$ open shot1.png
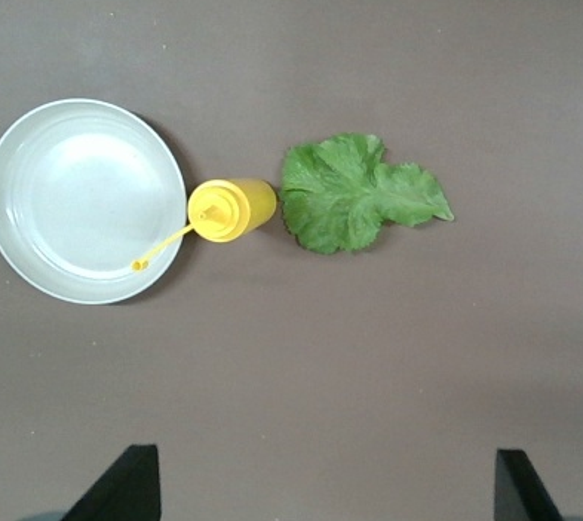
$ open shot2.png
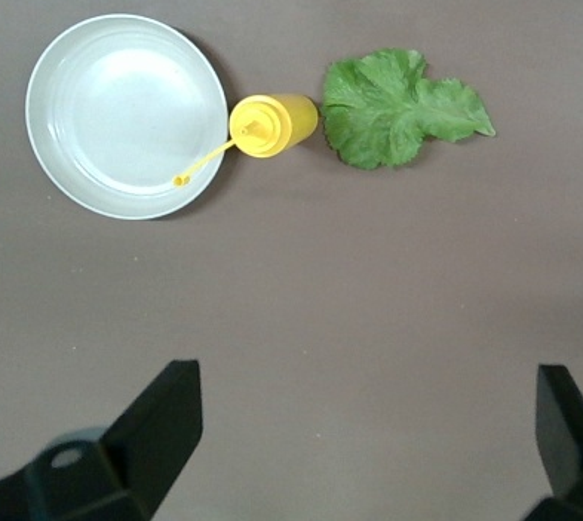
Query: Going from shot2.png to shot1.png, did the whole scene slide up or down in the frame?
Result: down
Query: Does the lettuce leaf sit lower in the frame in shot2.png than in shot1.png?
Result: no
